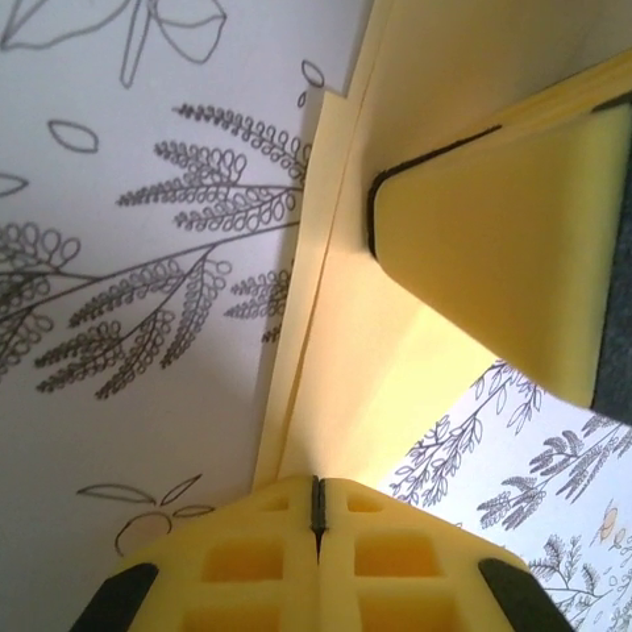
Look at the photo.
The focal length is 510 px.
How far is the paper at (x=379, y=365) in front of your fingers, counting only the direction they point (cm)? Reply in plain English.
The axial distance from the jaws to the paper at (x=379, y=365) is 1.5 centimetres.

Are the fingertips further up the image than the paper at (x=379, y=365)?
No.

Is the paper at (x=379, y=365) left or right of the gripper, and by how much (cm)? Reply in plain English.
The horizontal offset in the image from the tool tip to the paper at (x=379, y=365) is 1.2 centimetres right.

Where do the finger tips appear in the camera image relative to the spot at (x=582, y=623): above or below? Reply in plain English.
In the camera image, the finger tips are above the spot at (x=582, y=623).

